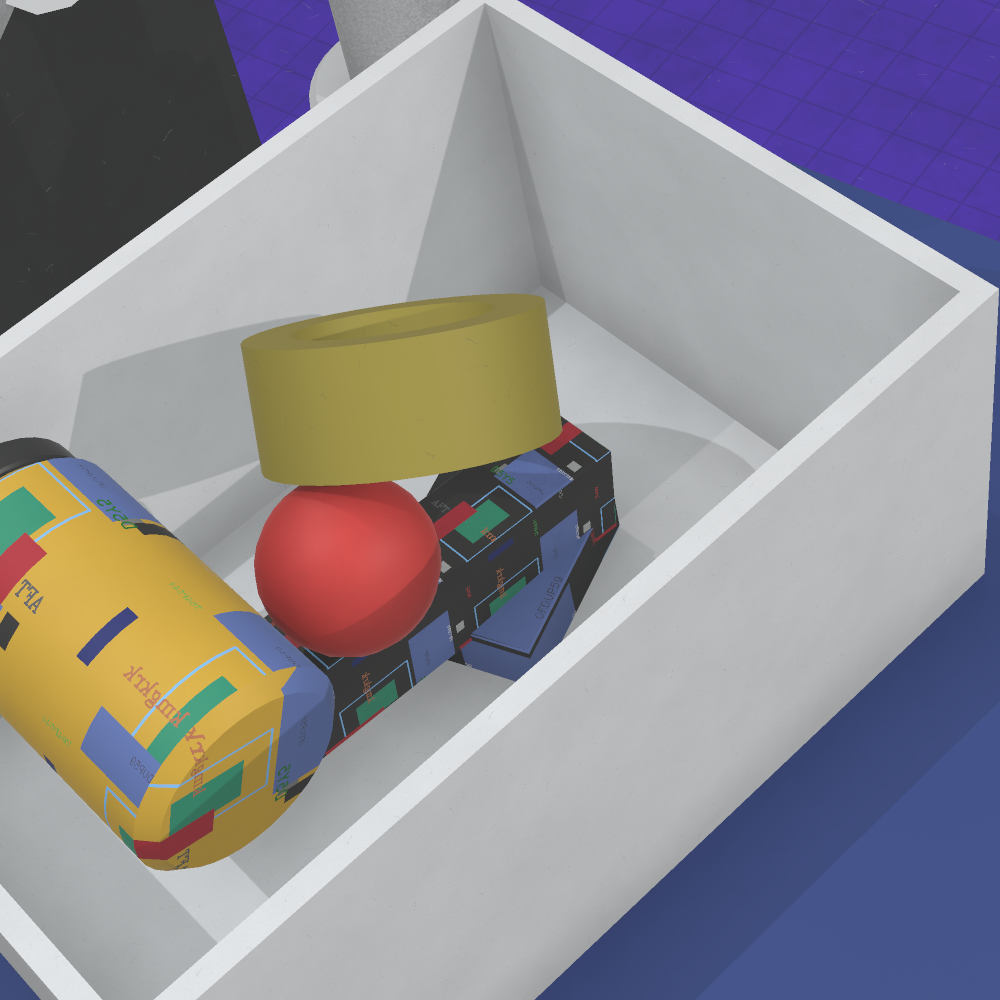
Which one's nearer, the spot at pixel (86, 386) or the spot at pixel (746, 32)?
spot at pixel (86, 386)
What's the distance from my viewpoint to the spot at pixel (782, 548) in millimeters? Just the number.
714
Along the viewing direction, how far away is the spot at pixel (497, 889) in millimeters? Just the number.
705
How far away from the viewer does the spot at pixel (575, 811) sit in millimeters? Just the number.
714
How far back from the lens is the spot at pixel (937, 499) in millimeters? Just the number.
782
